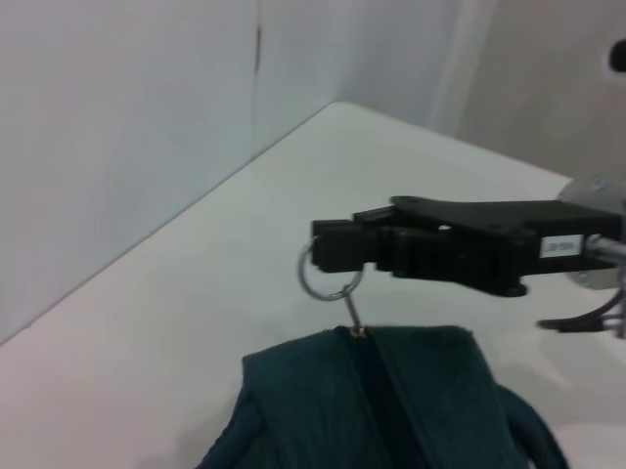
Q: the depth at the spot at x=152, y=316?
A: 447 millimetres
Q: How far away does the spot at x=609, y=28 sit from the point where this was shot?
A: 1168 millimetres
Q: How far from the camera would you say the spot at x=249, y=193 is?
A: 583 millimetres
Q: Which is at a greater distance from the camera, the spot at x=55, y=25 or the spot at x=148, y=325?
A: The spot at x=148, y=325
Q: In this picture, how far from the camera is the spot at x=620, y=109?
A: 1213 millimetres
Q: How far off is the spot at x=152, y=316 from the spot at x=55, y=25?
A: 211 millimetres
Q: From where this photo was taken, how far away is the spot at x=131, y=441?
A: 368 millimetres
